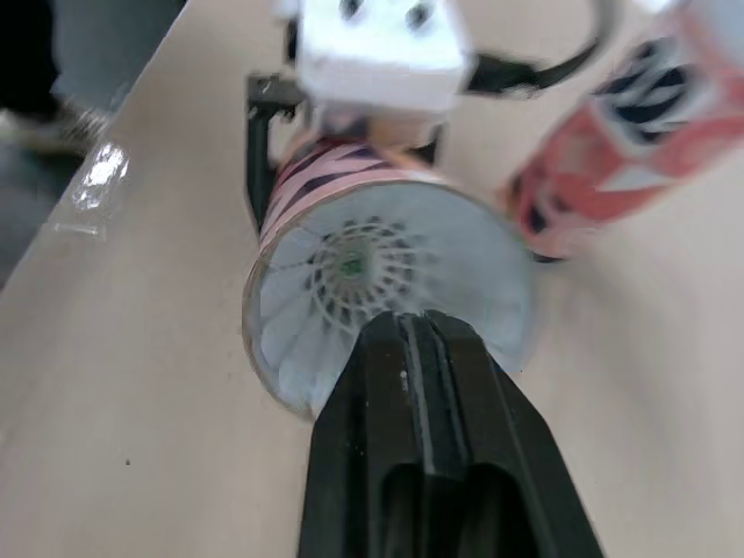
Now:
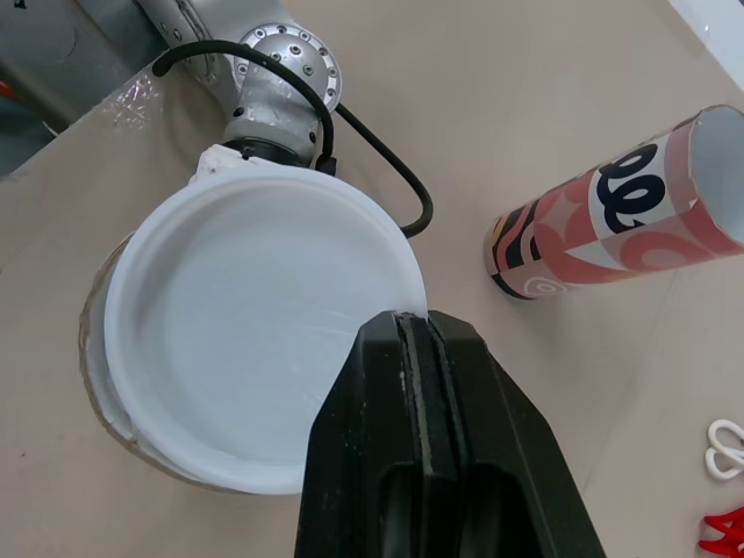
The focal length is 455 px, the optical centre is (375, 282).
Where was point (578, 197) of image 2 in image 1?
[587, 130]
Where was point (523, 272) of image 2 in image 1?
[551, 232]
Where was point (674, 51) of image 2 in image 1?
out of view
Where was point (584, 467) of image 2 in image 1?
[691, 404]
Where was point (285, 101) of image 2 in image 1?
moved
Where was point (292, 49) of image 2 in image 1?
moved
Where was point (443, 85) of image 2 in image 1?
hidden
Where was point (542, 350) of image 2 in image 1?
[596, 304]
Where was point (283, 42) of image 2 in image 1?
moved
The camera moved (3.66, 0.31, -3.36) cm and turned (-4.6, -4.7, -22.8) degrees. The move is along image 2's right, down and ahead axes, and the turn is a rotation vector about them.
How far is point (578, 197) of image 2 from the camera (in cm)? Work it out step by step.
In image 1: (587, 130)
Lens distortion: small
With the camera's turn undone = (587, 130) rotated by (4.6, 4.7, 22.8) degrees = (693, 191)
Disparity in x = 693 - 578 = 115 px
Pixels from centre = 693 - 375 = 318 px
Depth = (focal length * move right - pixels from centre * move ahead) / disparity = (455 * 3.66 - 318 * (-3.36)) / 115 = (1665.3 - (-1068.48)) / 115 = 2733.78 / 115 = 23.8 cm
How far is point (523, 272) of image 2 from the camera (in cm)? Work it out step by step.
In image 1: (551, 232)
Lens distortion: small
With the camera's turn undone = (551, 232) rotated by (4.6, 4.7, 22.8) degrees = (609, 276)
Disparity in x = 609 - 523 = 86 px
Pixels from centre = 609 - 375 = 234 px
Depth = (focal length * move right - pixels from centre * move ahead) / disparity = (455 * 3.66 - 234 * (-3.36)) / 86 = (1665.3 - (-786.24)) / 86 = 2451.54 / 86 = 28.5 cm
